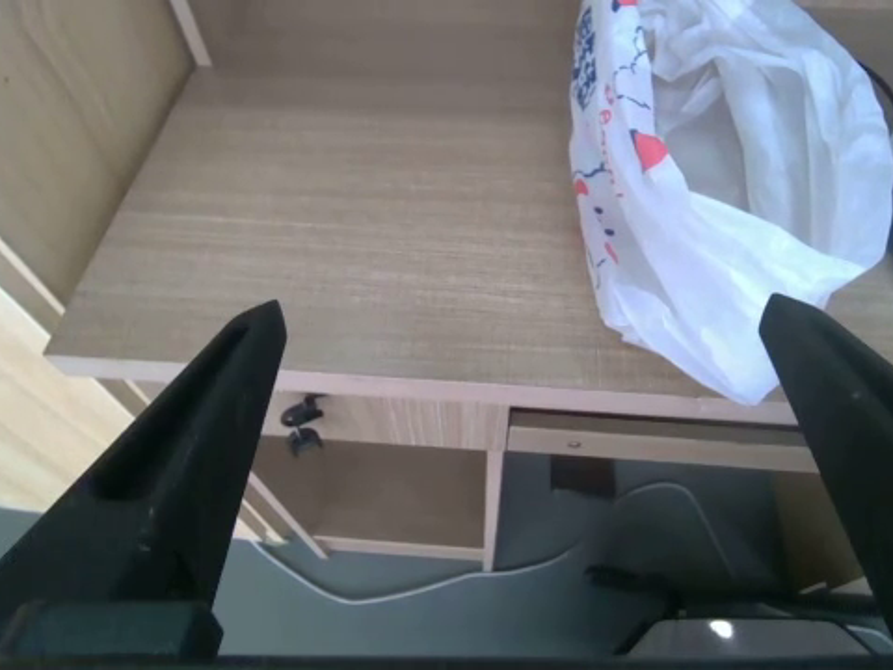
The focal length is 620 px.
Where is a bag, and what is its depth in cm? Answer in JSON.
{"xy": [733, 155], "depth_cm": 48.8}
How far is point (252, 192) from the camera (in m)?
0.485
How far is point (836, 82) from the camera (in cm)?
42.6
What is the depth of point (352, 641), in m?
0.945
